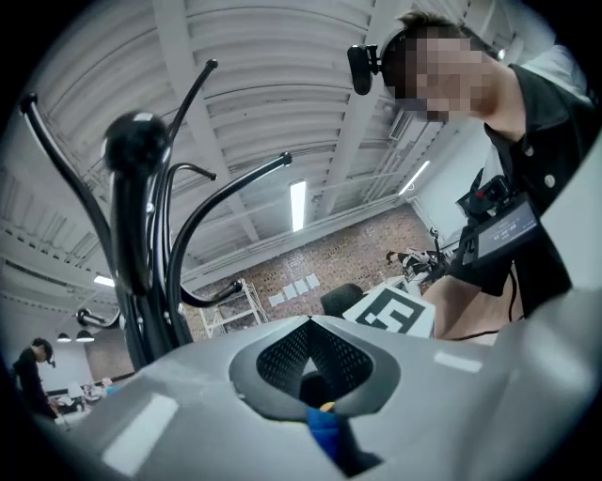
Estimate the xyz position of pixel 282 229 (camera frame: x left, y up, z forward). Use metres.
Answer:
(0.584, 0.394, 3.383)

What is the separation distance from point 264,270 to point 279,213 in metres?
1.30

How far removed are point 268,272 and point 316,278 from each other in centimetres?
108.2

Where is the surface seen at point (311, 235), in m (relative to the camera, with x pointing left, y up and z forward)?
(-0.122, 0.260, 3.449)

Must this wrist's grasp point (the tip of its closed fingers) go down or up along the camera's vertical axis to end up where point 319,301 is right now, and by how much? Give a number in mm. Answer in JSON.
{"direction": "down", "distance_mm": 1143}

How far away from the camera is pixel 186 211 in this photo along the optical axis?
166.5 centimetres

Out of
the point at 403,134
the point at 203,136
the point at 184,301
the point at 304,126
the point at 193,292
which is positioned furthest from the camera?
the point at 193,292

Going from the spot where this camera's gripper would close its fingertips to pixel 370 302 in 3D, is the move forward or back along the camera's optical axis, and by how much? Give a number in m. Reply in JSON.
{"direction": "forward", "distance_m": 0.030}

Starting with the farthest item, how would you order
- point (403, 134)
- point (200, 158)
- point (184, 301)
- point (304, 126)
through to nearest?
point (403, 134)
point (304, 126)
point (200, 158)
point (184, 301)

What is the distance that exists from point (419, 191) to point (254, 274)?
5331mm

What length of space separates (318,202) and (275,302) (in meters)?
2.38

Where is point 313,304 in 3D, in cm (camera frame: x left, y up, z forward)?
(-14.6, -126.6, 291.2)

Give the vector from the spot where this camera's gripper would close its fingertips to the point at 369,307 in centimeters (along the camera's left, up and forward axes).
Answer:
(-5.7, -1.1, 2.5)

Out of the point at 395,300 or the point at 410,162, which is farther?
the point at 410,162

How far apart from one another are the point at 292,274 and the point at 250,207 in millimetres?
1680

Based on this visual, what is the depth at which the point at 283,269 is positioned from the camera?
3.15 meters

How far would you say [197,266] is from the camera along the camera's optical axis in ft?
9.02

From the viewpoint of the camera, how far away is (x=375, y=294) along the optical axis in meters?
0.14

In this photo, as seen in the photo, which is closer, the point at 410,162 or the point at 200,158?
the point at 200,158

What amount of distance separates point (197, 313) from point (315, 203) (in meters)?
3.68

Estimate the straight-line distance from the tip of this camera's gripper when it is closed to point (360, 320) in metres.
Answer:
0.05

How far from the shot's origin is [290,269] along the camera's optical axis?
10.382 feet

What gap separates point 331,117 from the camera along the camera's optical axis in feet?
4.68

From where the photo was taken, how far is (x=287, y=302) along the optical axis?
2884mm

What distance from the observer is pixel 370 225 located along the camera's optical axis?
3811mm

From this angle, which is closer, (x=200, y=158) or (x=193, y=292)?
(x=200, y=158)

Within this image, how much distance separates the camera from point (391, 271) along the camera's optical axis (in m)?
3.34
